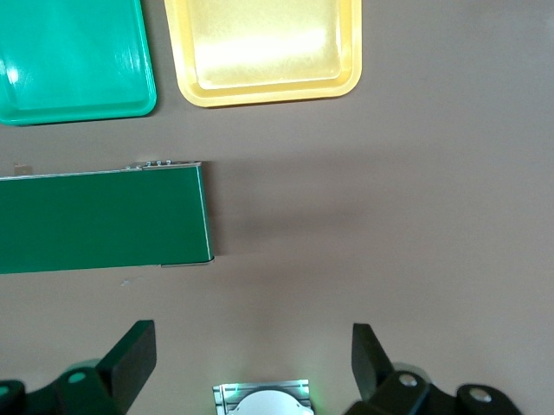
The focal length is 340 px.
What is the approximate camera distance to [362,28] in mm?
483

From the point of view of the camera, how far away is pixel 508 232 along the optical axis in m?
0.587

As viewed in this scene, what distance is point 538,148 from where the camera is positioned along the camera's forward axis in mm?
541

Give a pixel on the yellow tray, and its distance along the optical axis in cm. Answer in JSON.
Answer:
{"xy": [264, 52], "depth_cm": 49.1}

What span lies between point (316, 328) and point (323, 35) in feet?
1.673

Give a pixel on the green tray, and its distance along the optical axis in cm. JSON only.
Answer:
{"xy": [74, 60], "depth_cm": 49.2}

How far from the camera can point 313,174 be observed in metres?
0.551

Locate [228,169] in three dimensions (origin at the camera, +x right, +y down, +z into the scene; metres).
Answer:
(-0.082, -0.065, 0.547)

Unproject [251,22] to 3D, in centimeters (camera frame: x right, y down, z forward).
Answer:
(-4.0, -26.9, 47.8)

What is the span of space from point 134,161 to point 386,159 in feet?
1.343

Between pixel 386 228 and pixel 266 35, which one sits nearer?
pixel 266 35

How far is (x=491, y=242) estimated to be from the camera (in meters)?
0.592

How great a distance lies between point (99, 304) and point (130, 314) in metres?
0.058

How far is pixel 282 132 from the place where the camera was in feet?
1.735

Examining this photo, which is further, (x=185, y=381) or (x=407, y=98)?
(x=185, y=381)

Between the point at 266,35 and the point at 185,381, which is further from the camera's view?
the point at 185,381

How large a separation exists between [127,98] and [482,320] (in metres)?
0.747

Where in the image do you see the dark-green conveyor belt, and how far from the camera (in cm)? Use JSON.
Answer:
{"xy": [99, 220], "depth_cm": 49.9}

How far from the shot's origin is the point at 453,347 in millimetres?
663

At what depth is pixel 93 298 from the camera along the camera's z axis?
2.040 feet
